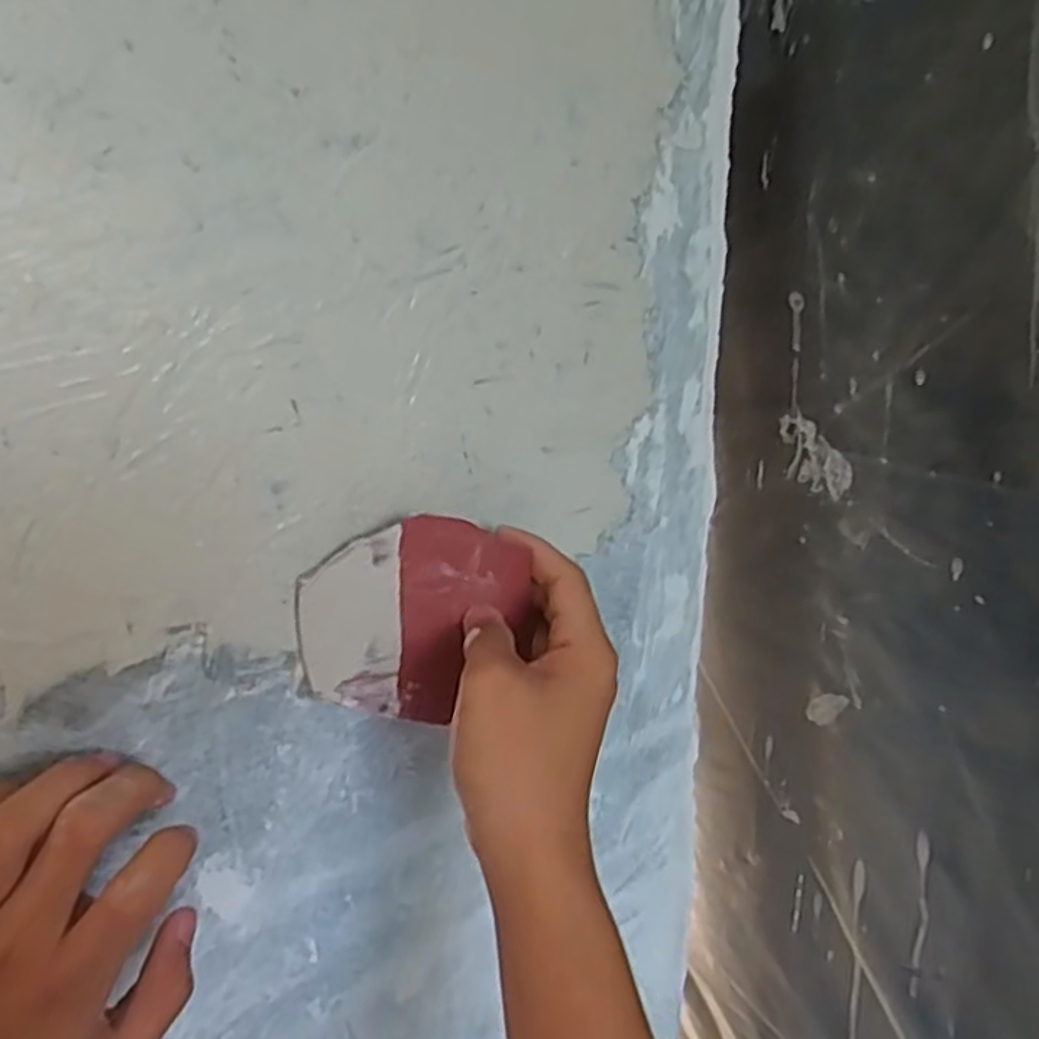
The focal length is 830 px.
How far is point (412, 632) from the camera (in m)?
0.365
